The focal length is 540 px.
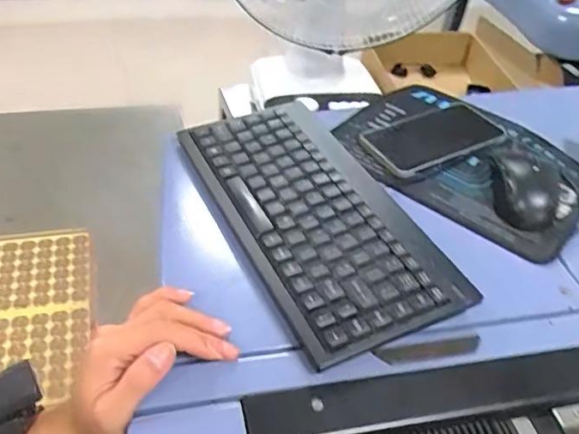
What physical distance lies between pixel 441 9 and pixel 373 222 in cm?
67.2

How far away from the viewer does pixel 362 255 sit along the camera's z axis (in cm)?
44.4

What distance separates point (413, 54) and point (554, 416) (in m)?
1.031

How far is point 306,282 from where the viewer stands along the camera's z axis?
0.419m

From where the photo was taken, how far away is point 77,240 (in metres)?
0.804

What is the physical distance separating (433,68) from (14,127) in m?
0.963

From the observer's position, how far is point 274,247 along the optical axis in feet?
1.441

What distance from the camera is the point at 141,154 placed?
3.468ft

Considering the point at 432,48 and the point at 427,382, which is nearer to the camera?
the point at 427,382

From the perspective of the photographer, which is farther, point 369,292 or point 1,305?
point 1,305

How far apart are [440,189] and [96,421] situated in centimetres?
38.5

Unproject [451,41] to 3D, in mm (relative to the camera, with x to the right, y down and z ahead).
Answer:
(378, -411, 1289)

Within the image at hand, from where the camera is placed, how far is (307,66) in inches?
46.54

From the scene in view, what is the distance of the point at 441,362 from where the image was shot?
409 millimetres

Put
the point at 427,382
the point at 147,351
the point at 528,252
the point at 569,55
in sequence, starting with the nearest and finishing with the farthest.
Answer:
the point at 147,351 → the point at 427,382 → the point at 528,252 → the point at 569,55

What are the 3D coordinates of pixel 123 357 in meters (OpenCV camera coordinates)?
(-0.110, 0.093, 0.351)

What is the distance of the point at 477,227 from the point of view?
1.720ft

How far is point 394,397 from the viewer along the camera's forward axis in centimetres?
38.3

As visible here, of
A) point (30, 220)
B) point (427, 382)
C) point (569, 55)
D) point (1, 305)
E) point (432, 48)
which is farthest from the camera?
point (569, 55)

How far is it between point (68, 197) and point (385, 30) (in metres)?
0.728

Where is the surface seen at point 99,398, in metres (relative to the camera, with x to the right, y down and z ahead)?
(-0.123, 0.118, 0.342)

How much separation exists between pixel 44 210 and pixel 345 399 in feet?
3.154

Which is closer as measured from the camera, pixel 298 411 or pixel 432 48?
pixel 298 411
